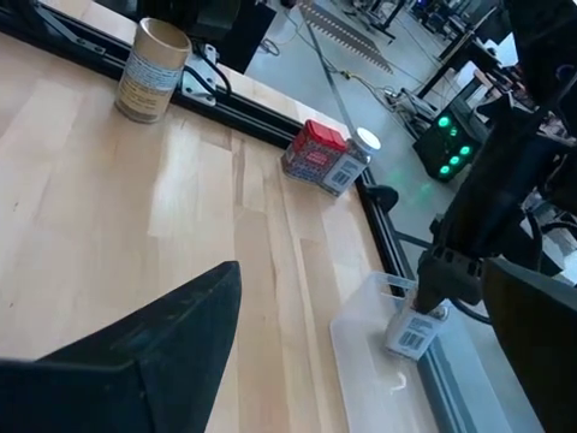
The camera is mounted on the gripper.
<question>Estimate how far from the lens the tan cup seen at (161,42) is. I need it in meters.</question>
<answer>Depth: 0.426 m.</answer>
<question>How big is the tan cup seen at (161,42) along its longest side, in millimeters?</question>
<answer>I'd say 121 mm.</answer>
